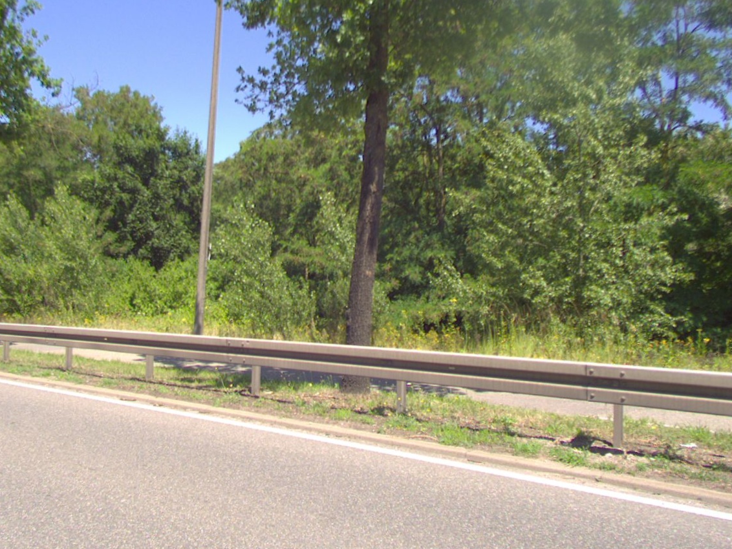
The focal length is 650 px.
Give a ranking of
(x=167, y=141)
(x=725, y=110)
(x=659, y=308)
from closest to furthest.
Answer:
(x=659, y=308) → (x=725, y=110) → (x=167, y=141)

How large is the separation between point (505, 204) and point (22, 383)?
10723mm

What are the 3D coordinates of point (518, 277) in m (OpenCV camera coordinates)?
(2.99, 0.06, 13.67)

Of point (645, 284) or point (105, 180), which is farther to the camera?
point (105, 180)

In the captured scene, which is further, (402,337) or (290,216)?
(290,216)

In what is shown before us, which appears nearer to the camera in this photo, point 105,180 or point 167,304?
point 167,304

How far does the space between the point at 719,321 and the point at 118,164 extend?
85.6 ft

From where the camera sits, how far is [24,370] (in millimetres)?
9583

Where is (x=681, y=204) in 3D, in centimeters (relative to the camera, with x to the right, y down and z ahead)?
(779, -171, 1789)

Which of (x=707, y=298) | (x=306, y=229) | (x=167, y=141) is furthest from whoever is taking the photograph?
(x=167, y=141)

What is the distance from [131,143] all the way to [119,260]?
663cm

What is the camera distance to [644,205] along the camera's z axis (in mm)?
16905

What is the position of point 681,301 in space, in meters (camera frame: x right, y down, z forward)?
(7.64, 0.66, 17.54)

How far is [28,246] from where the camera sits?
2543 cm

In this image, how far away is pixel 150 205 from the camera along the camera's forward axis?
31249mm

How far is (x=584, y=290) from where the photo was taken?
14.4 m

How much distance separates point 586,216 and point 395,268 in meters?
7.14

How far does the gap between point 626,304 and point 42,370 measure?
12.7 meters

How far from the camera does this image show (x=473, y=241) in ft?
63.1

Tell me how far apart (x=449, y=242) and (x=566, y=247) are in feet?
21.6

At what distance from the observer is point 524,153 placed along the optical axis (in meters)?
13.8

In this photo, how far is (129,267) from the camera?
27.3 meters

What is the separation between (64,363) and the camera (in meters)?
11.3
